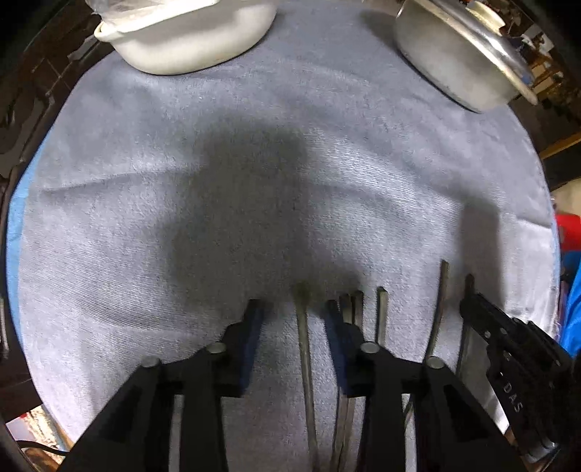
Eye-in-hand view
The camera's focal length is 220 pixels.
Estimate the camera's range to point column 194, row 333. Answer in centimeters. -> 12.1 cm
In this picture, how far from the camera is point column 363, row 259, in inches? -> 5.3 in
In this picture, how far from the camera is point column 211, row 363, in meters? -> 0.068 m
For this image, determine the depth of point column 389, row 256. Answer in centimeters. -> 13.6 cm
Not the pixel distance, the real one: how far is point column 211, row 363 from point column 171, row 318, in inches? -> 2.7 in
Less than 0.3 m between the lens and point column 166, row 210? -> yes
